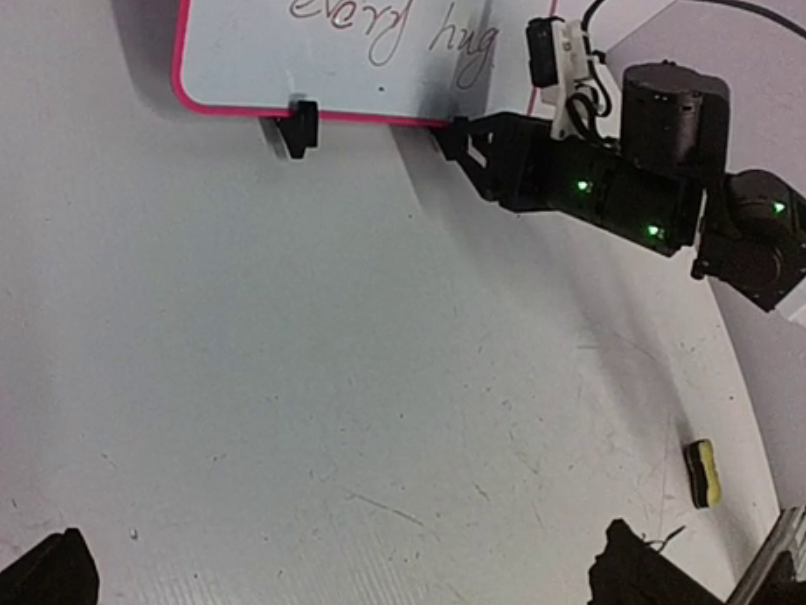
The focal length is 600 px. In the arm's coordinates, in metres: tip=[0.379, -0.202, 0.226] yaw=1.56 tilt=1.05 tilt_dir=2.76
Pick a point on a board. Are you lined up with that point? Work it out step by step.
Board: at (327, 35)
Going straight down, the gripper lands at: (113, 552)
Gap right in the picture ≈ 0.071 m
Gap up in the picture ≈ 0.321 m
Picture right, in the arm's axes = (cos(yaw), sin(yaw)) = (cos(1.56), sin(1.56)) = (0.011, 1.000)
Picture up, in the arm's axes = (-sin(yaw), cos(yaw)) = (-1.000, 0.011)
Move = gap right * picture right + gap up * picture up = 0.071 * (0.011, 1.000) + 0.321 * (-1.000, 0.011) = (-0.320, 0.075) m
Goal = tip + move = (0.379, -0.202) + (-0.320, 0.075) = (0.059, -0.127) m
Distance to move = sqrt((-0.320)^2 + 0.075^2) = 0.329 m
Lined up (within 0.02 m)? 0.329 >= 0.02, so no
